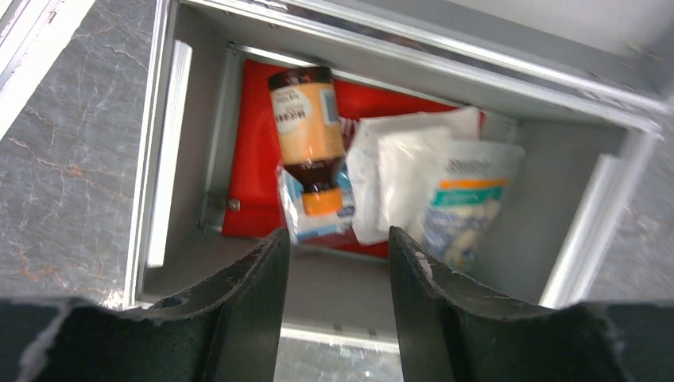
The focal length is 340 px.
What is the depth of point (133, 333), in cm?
4.1
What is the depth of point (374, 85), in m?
0.262
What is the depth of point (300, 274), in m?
0.248
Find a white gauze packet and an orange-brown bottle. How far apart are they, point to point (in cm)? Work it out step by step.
White gauze packet: at (455, 123), depth ≈ 26.2 cm
Orange-brown bottle: at (300, 87), depth ≈ 21.7 cm
Offset across the image ≈ 11.3 cm
Depth offset = 26.2 − 21.7 = 4.5 cm
Straight-line distance = √(offset across the image² + depth offset²) = √(11.3² + 4.5²) = 12.2 cm
